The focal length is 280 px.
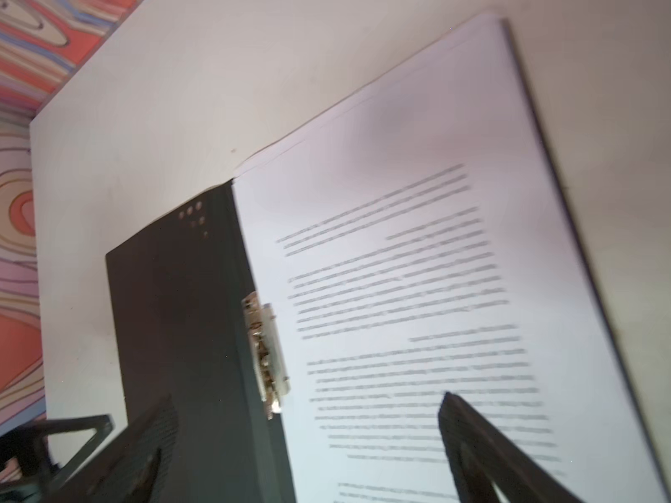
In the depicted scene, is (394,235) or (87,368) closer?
(394,235)

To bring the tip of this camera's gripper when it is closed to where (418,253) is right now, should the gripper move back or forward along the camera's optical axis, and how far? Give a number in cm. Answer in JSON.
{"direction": "forward", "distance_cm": 9.8}

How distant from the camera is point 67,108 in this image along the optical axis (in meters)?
0.433

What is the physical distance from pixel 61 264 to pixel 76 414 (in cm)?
24.0

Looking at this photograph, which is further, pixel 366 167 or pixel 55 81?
pixel 55 81

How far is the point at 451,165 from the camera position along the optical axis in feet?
0.599

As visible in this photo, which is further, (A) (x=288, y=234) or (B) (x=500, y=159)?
(A) (x=288, y=234)

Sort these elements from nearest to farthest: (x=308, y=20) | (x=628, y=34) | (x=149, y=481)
(x=149, y=481) < (x=628, y=34) < (x=308, y=20)

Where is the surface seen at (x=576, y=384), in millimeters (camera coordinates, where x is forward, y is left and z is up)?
(159, -122, -64)

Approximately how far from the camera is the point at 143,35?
0.332 m

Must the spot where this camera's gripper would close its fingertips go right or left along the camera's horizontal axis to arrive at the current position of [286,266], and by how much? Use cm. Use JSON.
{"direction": "left", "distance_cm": 3.2}

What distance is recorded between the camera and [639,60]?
0.488 feet

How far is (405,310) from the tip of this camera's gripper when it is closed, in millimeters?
117

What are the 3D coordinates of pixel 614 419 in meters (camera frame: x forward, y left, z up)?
(0.153, -0.135, -0.077)

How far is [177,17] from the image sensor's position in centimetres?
30.1

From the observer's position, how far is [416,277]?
0.192m

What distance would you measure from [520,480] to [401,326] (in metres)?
0.131

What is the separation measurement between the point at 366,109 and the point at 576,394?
0.652ft

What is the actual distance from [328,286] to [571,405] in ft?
0.491

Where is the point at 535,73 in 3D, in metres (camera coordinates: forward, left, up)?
(0.165, -0.107, 0.090)

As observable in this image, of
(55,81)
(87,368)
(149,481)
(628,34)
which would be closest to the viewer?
(149,481)

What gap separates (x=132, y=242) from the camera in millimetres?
339

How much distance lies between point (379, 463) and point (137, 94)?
0.458 meters

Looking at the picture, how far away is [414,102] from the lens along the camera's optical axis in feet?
0.630

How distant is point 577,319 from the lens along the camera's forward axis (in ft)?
0.521

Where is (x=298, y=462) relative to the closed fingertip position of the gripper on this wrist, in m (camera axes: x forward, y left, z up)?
(0.140, 0.021, -0.115)

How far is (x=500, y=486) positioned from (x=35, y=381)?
809mm
